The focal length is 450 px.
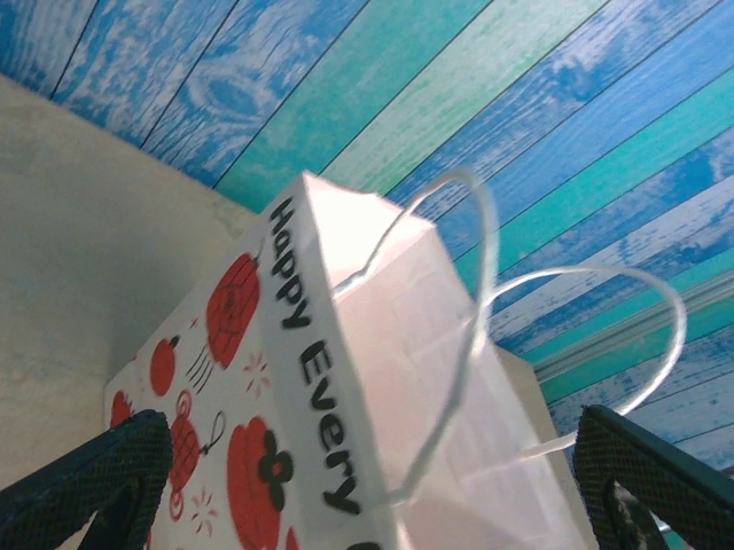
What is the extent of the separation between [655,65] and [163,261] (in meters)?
0.606

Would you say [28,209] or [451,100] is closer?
[28,209]

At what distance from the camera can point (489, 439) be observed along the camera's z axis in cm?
25.4

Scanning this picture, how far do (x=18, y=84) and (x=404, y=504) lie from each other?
0.558 m

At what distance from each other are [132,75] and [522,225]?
0.564m

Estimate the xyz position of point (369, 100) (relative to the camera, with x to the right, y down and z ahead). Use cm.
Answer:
(0.1, -20.6, 52.4)

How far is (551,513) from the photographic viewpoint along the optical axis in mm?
222

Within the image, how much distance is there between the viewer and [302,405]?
182 mm

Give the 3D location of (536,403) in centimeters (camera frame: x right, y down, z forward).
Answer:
(34.9, 26.8, 93.2)

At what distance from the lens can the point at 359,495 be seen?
0.149 metres

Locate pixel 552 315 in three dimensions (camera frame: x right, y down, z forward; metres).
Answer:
(0.374, 0.082, 0.912)

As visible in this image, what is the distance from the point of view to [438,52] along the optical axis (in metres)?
0.491

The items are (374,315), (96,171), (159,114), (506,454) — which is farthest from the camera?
(159,114)

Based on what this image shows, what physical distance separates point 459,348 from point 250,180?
0.412 metres

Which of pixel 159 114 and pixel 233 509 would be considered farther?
pixel 159 114

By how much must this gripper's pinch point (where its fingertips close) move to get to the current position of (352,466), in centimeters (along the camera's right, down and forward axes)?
(-0.6, 3.3, 5.9)

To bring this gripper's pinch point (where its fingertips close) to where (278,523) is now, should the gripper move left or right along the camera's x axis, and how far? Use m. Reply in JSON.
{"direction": "left", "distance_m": 0.037}

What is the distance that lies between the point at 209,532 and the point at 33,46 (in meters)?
0.484

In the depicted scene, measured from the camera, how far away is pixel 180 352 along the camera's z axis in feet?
0.880

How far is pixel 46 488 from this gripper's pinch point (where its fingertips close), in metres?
0.057

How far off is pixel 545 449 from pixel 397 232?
151mm

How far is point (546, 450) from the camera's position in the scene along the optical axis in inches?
9.18

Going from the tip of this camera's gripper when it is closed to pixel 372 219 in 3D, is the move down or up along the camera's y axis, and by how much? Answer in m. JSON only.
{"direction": "up", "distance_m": 0.067}

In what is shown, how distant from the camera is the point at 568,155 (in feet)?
2.023

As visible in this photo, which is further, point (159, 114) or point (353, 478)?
point (159, 114)

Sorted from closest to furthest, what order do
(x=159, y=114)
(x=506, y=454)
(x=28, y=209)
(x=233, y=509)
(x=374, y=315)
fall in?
(x=233, y=509) → (x=506, y=454) → (x=374, y=315) → (x=28, y=209) → (x=159, y=114)

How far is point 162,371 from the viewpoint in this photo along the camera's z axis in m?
0.282
